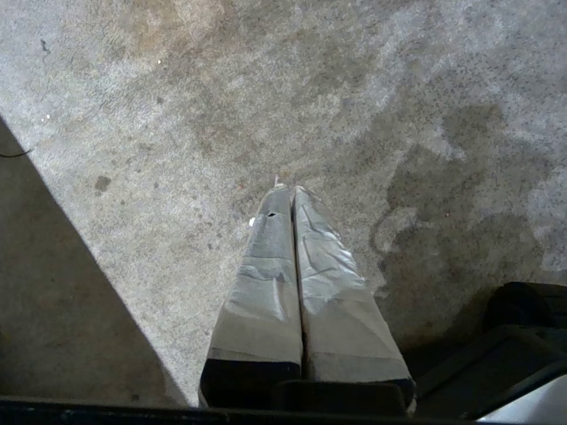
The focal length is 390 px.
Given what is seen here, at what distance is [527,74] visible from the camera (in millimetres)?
504

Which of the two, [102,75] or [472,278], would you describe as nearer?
[102,75]

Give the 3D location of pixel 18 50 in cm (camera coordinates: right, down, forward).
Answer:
(-35.1, -21.5, 48.0)

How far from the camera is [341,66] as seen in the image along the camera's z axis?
495 millimetres

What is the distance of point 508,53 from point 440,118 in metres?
0.111

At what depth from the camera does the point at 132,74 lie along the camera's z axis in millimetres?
488

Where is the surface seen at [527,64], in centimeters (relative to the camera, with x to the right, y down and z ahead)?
(30.4, -18.6, 50.2)

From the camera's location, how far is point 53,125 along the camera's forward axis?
19.48 inches

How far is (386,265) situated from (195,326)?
28.3 centimetres

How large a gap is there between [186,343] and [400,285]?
12.37 inches

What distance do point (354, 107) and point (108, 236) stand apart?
376 mm

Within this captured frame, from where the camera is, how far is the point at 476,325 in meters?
0.554

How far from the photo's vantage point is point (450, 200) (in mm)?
526

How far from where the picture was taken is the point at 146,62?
1.595ft

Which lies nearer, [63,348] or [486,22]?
[486,22]

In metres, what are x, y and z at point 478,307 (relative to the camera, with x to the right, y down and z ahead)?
(0.270, 0.133, 0.551)

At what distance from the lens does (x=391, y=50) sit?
49.4 centimetres

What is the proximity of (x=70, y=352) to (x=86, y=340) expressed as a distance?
0.109 ft

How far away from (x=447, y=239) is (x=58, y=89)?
56.1cm

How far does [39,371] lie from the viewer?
54.7cm
